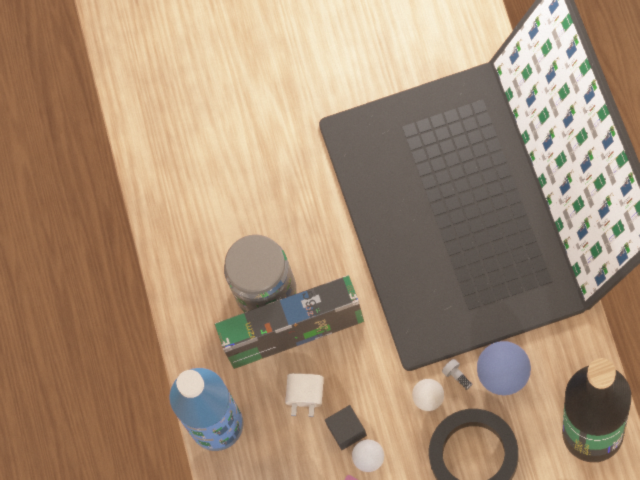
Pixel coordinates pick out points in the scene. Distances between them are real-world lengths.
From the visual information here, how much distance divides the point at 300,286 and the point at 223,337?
15.7 cm

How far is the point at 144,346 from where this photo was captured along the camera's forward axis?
10.597 ft

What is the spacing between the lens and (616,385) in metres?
2.271

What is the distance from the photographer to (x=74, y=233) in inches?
129.99

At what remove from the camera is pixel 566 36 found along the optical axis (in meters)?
2.459

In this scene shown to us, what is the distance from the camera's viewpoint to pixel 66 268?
328.4 centimetres

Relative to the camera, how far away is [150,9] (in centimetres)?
272.8

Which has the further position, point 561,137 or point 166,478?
point 166,478

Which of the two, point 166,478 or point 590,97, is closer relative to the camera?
point 590,97

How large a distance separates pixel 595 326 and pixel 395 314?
25.1 cm

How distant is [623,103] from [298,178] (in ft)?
2.769

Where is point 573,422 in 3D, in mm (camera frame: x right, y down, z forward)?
(292, 210, 2330)

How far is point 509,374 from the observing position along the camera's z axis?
8.067 feet

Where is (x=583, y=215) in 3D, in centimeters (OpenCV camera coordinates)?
(32.5, -3.0, 249.1)

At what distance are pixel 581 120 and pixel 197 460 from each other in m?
0.636

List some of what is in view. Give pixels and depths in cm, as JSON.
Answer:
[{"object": "bolt", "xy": [456, 373], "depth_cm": 251.2}, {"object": "ball", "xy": [428, 394], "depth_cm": 248.4}]

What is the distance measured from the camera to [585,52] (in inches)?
95.52

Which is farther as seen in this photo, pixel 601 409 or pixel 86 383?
pixel 86 383
